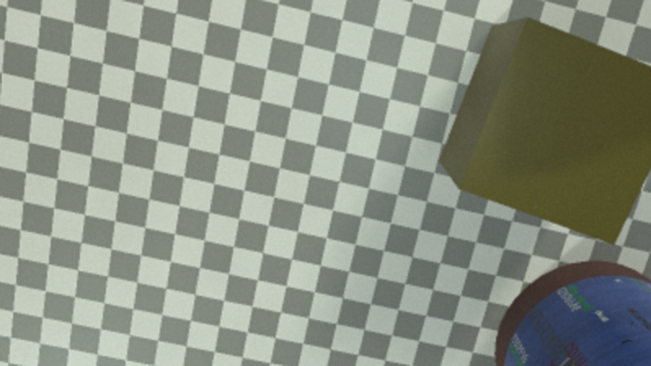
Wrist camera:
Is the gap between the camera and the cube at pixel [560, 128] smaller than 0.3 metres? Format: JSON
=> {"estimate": true}
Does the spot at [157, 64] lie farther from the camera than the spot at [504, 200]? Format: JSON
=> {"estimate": true}
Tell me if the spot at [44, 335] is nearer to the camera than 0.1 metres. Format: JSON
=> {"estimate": false}
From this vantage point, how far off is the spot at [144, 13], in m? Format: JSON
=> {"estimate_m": 0.193}
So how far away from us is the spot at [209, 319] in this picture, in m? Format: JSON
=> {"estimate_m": 0.211}
